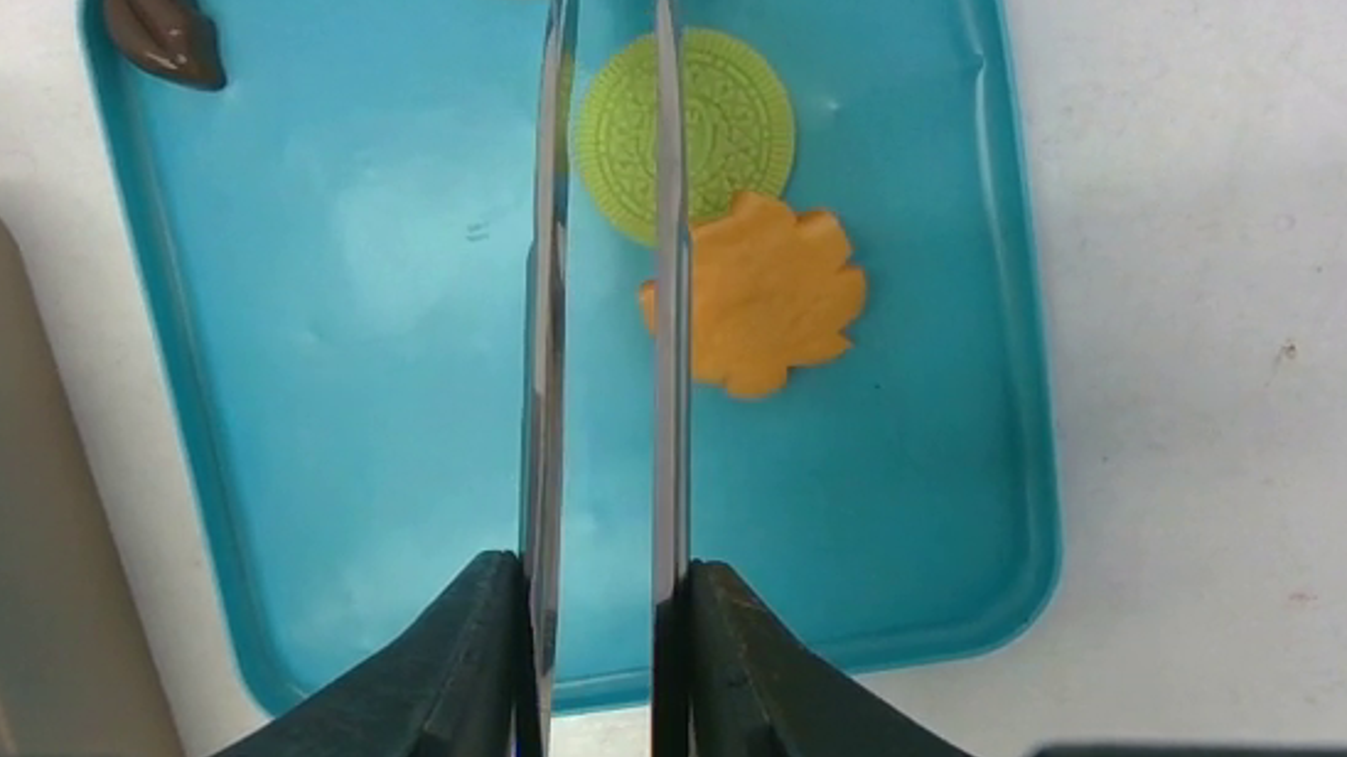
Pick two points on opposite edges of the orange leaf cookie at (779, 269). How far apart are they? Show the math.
Physical size: about 3.9 cm
Edges: (779, 200), (779, 389)
Apparent size = 389 - 200 = 189 px
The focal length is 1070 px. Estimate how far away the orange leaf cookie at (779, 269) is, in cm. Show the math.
Distance from the camera = focal length * physical size / apparent size = 1070 * 3.9 / 189 = 22.1 cm
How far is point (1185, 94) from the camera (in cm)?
21.2
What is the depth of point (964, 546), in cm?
23.1
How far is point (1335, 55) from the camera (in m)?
0.208
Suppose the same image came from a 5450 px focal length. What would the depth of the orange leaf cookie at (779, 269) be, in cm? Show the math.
Distance from the camera = focal length * physical size / apparent size = 5450 * 3.9 / 189 = 112.5 cm
